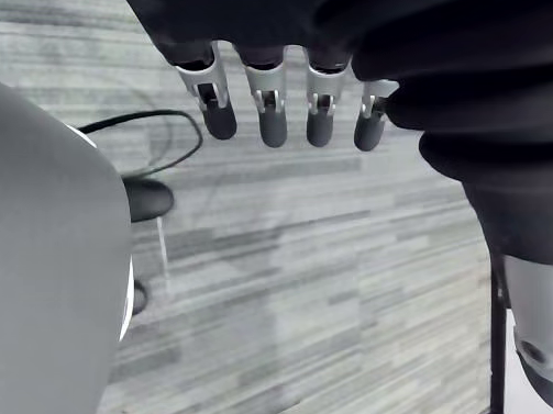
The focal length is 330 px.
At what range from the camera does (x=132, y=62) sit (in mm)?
569

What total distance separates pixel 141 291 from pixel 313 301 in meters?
0.379

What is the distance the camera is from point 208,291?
2.239 ft

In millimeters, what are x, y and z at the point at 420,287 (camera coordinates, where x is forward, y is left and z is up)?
(935, -422, -235)

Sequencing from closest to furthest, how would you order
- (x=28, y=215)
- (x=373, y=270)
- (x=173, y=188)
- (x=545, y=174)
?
1. (x=545, y=174)
2. (x=28, y=215)
3. (x=173, y=188)
4. (x=373, y=270)

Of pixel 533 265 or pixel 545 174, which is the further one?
pixel 533 265

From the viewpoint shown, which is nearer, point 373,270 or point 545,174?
point 545,174

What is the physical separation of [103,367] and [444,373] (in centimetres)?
116.5

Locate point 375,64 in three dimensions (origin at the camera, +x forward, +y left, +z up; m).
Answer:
(0.072, -0.022, 0.032)

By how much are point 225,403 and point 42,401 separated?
2.268 feet

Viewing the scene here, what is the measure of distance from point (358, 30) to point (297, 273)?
2.386 feet

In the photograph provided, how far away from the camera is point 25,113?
0.149 m

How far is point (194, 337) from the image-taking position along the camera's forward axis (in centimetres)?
68.0

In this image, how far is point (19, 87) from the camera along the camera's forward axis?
51.5 cm

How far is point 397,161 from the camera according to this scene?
84.9 centimetres

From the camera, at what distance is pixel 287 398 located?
78.9 centimetres

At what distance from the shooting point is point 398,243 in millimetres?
882

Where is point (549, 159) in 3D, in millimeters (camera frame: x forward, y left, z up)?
(60, -53, 9)

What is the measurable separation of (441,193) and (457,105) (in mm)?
971

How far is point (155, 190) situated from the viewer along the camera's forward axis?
0.603m

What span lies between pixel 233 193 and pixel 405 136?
487 millimetres

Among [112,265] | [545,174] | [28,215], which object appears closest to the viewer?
[545,174]
